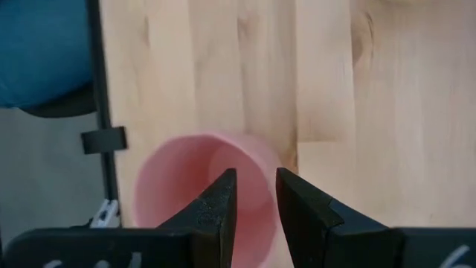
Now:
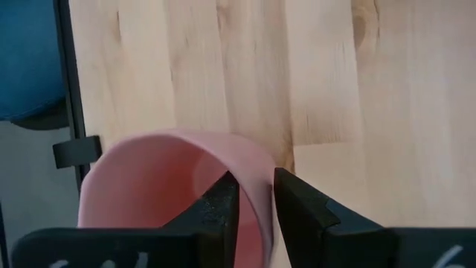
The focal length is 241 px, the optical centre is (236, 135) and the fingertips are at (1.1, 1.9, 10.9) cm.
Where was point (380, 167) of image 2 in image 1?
[367, 164]
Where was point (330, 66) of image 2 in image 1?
[331, 78]
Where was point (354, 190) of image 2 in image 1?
[345, 182]
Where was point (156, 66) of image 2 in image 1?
[180, 69]
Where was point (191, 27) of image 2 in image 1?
[213, 37]
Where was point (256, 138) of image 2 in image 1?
[267, 133]
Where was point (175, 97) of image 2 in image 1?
[196, 96]
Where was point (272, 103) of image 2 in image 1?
[281, 104]
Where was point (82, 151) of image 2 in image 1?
[108, 140]
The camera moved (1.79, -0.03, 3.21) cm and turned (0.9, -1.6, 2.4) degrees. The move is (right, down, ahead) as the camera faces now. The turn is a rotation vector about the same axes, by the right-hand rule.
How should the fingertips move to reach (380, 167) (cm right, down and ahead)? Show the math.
Match in image 1: (367, 164)
Lens distortion: small
With the camera's turn undone = (367, 164) rotated by (-0.9, 1.6, -2.4) degrees = (377, 163)
Disparity in y = 163 - 167 = -4 px, too small to triangulate
Depth by eye ≈ 15.6 cm
Right of the camera ≈ 9.5 cm
Down from the camera ≈ 2.1 cm
Offset = (right, down, depth) - fingertips = (9.5, 2.1, 15.6) - (1.1, 1.9, 10.9) = (8.4, 0.2, 4.7) cm
Between the fingers? no
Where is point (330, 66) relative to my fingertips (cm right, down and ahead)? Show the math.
Match in image 1: (331, 78)
Lens distortion: small
With the camera's turn undone = (331, 78) rotated by (-0.9, 1.6, -2.4) degrees = (336, 77)
Disparity in y = 77 - 66 = 11 px
Pixels from centre = 77 - 135 = -58 px
Depth = (focal length × move down - pixels from centre × move ahead) / disparity = (241 × (-0.03) - (-58) × 3.21) / 11 = (-7.23 - (-186.18)) / 11 = 178.95 / 11 = 16.3 cm
Right of the camera = (x - centre x) × depth / focal length = (330 - 236) × 16.3 / 241 = 6.4 cm
Down from the camera = (y - centre y) × depth / focal length = (66 - 135) × 16.3 / 241 = -4.7 cm
Offset = (right, down, depth) - fingertips = (6.4, -4.7, 16.3) - (1.1, 1.9, 10.9) = (5.3, -6.6, 5.4) cm
Between the fingers? no
